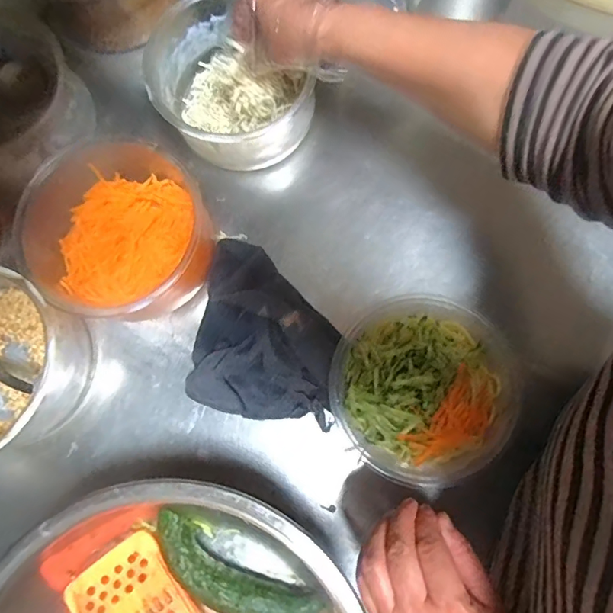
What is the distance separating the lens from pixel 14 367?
1.683 ft

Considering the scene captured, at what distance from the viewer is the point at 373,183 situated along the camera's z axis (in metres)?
0.54

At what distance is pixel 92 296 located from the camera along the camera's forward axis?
0.49 m

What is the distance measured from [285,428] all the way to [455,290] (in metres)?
0.23

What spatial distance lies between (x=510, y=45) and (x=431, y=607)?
0.37 m

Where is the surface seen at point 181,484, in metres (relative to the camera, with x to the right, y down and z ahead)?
(-0.097, 0.138, 0.376)

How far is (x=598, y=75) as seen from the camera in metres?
0.30

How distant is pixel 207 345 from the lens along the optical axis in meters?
0.50

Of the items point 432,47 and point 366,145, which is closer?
point 432,47

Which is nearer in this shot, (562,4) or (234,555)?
(234,555)

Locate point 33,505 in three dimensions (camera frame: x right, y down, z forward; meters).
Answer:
(-0.291, 0.211, 0.522)

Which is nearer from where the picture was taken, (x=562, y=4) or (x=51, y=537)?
(x=51, y=537)

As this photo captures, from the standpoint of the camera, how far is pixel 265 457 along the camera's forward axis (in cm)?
49.4

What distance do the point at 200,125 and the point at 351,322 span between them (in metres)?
0.29

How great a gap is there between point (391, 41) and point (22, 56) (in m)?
0.45

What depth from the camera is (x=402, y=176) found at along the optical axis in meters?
0.54

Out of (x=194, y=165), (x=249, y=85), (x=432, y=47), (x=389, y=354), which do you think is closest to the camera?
(x=432, y=47)

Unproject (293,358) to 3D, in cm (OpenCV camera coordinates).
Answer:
(-1.2, 5.2, 47.7)

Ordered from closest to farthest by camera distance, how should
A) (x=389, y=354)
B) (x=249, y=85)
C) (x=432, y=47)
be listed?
(x=432, y=47)
(x=389, y=354)
(x=249, y=85)

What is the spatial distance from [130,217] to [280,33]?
245 millimetres

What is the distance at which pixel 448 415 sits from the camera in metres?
0.43

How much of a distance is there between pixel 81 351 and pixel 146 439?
0.11 meters

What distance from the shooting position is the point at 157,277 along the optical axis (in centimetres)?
50.1
